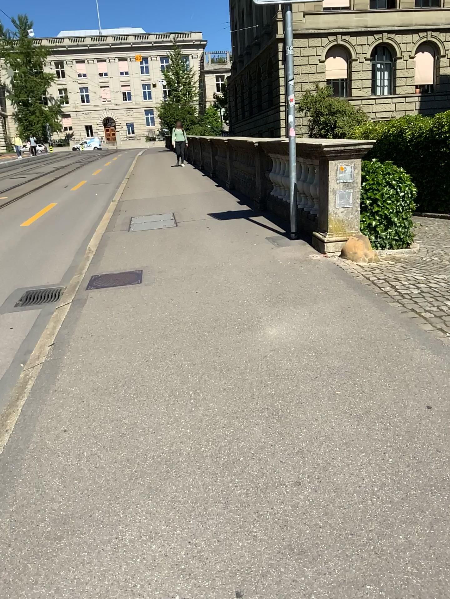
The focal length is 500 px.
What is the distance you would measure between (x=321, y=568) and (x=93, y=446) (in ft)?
3.77

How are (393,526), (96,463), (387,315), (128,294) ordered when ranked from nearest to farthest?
(393,526) → (96,463) → (387,315) → (128,294)

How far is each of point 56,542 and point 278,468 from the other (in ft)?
2.83

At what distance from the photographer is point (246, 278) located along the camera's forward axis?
179 inches

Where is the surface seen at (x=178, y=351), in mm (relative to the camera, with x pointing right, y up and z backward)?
(-301, -336, -3146)

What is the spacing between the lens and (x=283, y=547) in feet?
5.35

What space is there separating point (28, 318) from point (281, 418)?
257 cm

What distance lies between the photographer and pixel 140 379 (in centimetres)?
283

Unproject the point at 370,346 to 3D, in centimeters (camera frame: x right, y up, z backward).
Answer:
(86, -29, -298)

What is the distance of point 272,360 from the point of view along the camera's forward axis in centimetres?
290

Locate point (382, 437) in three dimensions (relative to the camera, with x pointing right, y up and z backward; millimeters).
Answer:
(666, -598, -2133)

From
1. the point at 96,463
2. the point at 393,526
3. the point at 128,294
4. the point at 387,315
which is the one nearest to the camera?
the point at 393,526

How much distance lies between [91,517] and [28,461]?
533 mm

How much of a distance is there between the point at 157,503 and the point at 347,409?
0.99 m

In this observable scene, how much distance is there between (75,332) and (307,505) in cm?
233

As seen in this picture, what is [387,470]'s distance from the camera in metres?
1.93

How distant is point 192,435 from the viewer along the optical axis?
2270 millimetres

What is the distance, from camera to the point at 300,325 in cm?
338

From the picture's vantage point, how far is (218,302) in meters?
3.97

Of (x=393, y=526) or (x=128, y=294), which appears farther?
(x=128, y=294)

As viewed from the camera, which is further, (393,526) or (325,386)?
(325,386)

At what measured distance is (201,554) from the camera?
5.36 ft

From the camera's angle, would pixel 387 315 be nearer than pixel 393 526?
No
